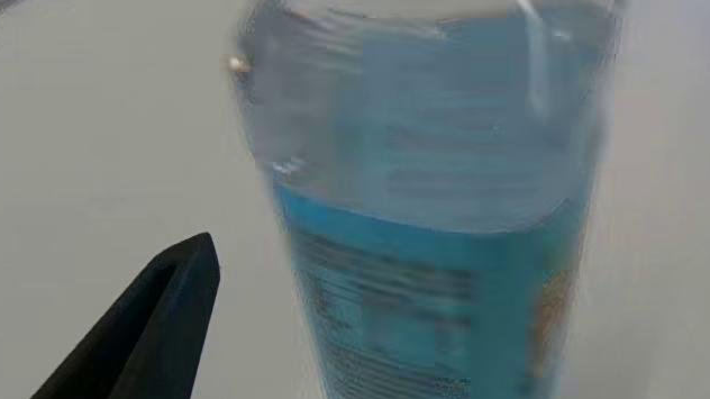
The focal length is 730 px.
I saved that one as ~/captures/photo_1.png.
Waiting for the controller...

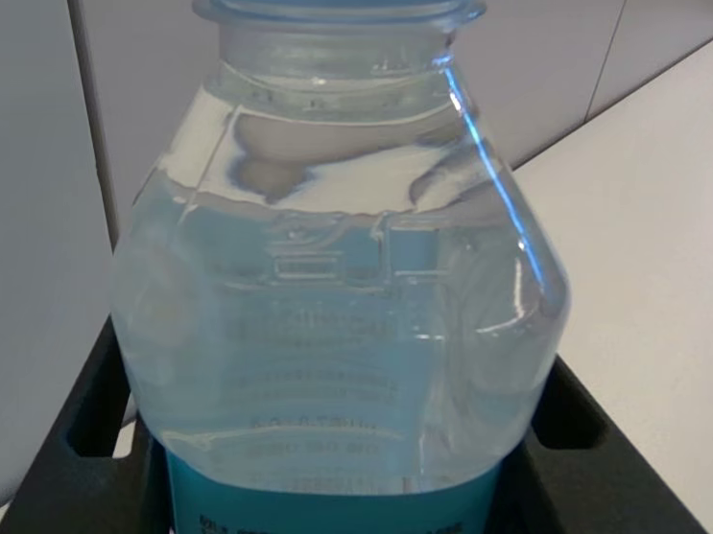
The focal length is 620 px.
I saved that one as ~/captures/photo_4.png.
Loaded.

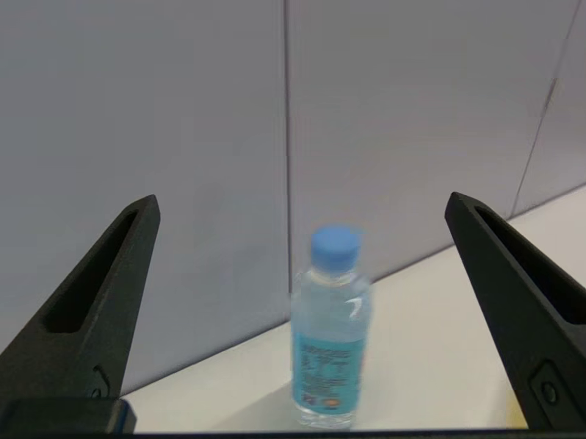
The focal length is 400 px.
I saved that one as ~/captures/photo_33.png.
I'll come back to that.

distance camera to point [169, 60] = 26.5 cm
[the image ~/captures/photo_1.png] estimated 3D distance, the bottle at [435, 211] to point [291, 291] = 14.7 cm
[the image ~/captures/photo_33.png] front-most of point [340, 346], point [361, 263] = Point [340, 346]
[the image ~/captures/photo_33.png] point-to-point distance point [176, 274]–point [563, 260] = 50.1 cm
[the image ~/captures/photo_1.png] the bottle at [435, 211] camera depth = 11.2 cm
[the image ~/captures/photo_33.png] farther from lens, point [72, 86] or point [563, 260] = Point [563, 260]
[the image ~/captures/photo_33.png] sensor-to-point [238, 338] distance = 41.4 cm
